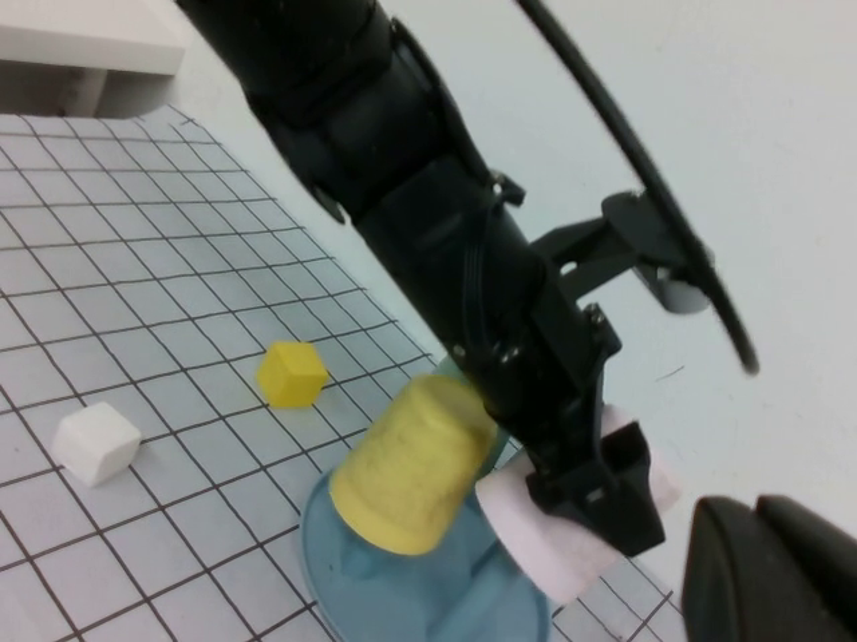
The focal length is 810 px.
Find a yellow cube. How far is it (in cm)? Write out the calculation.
Pixel: (292, 373)
Edges: (257, 374), (328, 374)
Apparent size = 328 - 257 = 71 px
True size ≈ 4.8 cm
Distance from the camera = focal length × true size / apparent size = 810 × 4.8 / 71 = 54.8 cm
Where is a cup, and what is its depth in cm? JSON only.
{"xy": [542, 542], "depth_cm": 35.8}
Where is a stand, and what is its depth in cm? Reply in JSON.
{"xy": [346, 569], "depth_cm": 44.7}
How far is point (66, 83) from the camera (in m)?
0.835
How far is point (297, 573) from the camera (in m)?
0.441
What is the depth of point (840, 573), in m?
0.090
